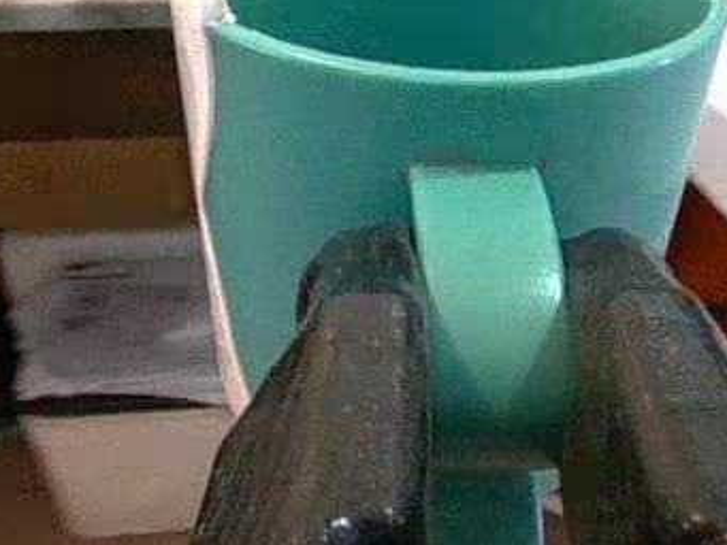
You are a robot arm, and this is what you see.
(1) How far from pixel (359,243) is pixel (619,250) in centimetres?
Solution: 2.6 centimeters
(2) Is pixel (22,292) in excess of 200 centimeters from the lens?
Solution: No
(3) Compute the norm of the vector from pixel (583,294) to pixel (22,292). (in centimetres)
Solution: 112.6 centimeters
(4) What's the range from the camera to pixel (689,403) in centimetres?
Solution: 6.3 centimeters
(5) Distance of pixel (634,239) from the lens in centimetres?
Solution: 8.9 centimeters
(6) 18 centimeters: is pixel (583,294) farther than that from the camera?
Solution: No
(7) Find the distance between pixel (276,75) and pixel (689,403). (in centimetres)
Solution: 5.8 centimeters
